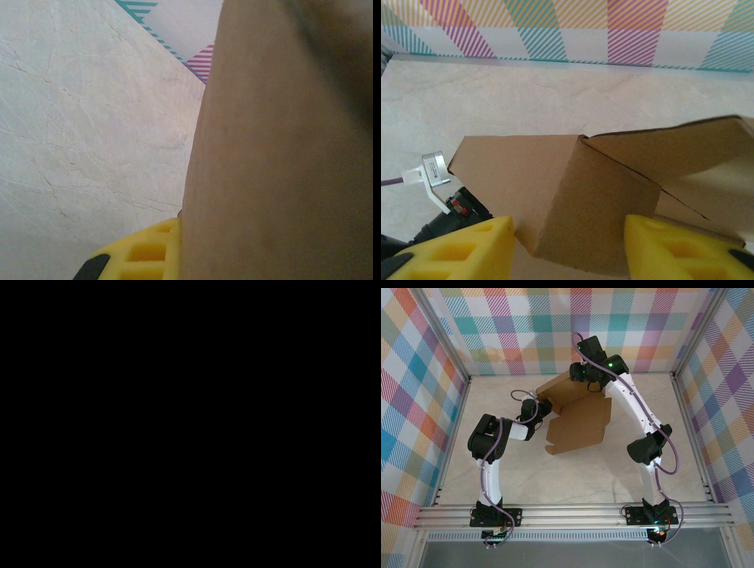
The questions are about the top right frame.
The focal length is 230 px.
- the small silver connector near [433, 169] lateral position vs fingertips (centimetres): left by 16.5
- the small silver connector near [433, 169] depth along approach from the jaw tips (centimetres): 16.9
